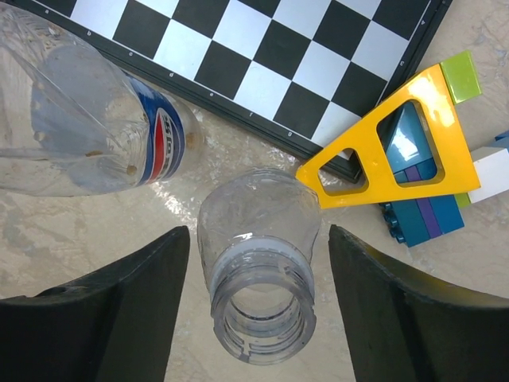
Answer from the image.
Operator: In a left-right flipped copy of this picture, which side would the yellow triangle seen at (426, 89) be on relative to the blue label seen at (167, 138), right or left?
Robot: left
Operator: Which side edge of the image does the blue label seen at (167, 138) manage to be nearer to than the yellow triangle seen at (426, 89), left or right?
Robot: left
